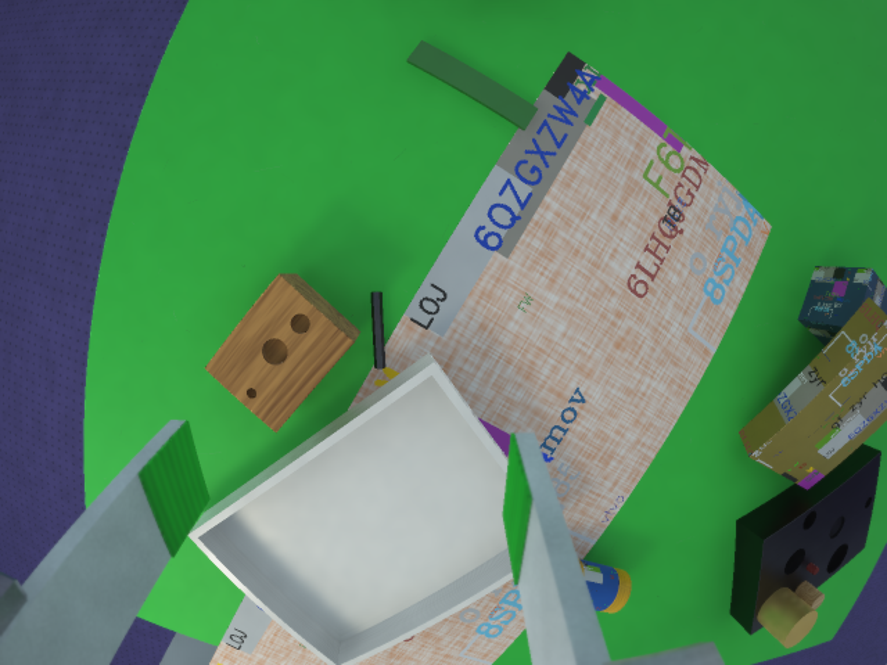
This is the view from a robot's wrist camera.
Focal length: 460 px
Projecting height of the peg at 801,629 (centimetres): 5
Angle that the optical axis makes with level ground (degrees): 81
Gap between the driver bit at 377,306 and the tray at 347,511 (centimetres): 1
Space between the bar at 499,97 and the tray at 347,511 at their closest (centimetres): 18
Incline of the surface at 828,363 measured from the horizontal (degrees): 90
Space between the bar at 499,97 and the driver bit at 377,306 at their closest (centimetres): 15
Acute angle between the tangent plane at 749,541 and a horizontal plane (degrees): 90
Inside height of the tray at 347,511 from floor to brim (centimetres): 3
